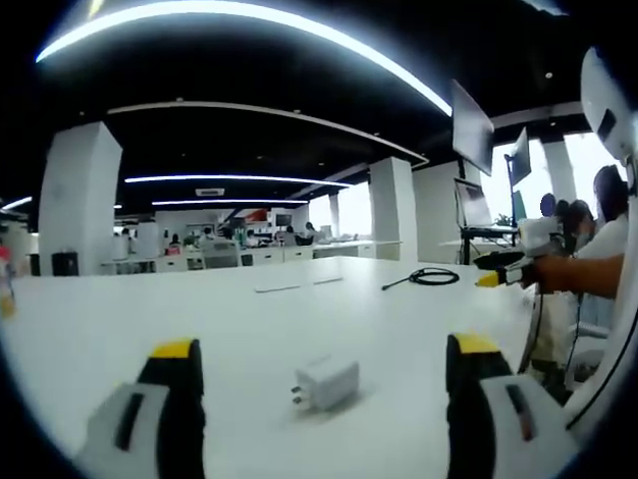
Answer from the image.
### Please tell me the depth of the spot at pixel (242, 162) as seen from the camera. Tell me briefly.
Close to 4.32 m.

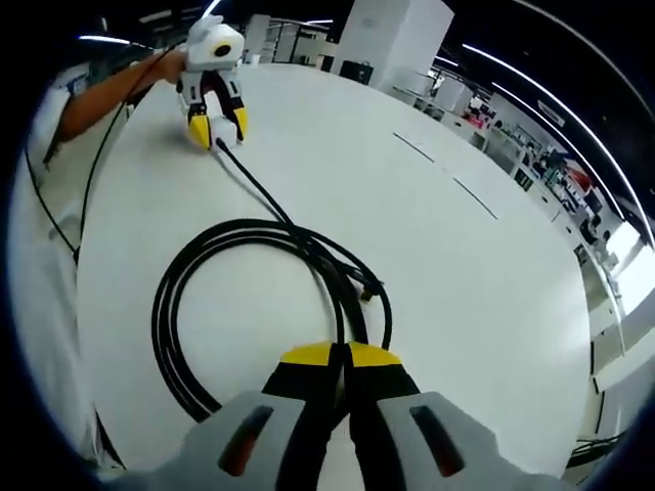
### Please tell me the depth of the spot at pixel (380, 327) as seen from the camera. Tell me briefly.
Close to 0.15 m.

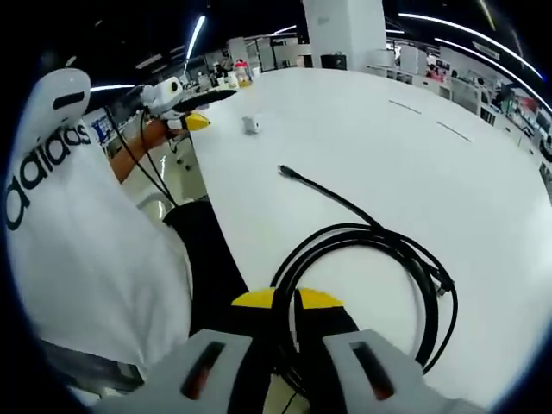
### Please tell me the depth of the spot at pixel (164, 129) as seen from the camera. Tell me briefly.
Close to 0.30 m.

